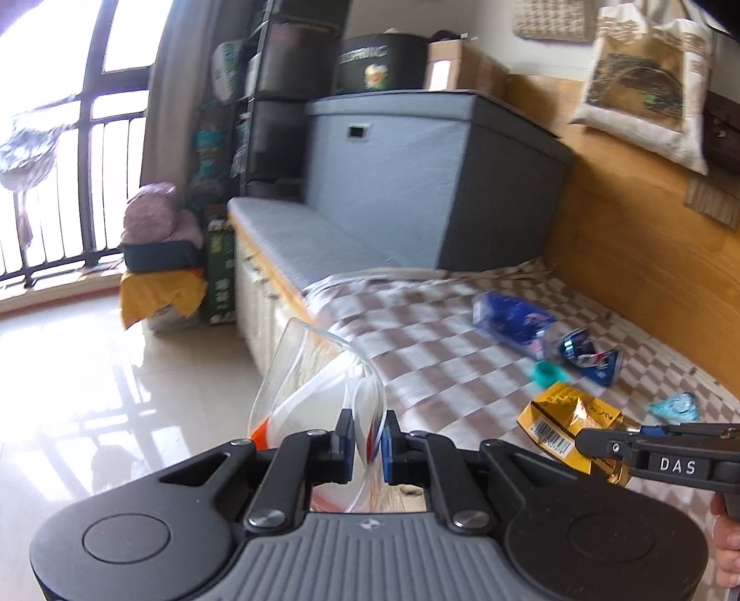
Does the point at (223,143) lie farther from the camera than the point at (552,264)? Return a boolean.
True

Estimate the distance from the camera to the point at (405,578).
4.5 cm

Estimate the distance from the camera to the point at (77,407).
81.9 cm

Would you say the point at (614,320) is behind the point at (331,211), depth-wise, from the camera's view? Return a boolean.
False

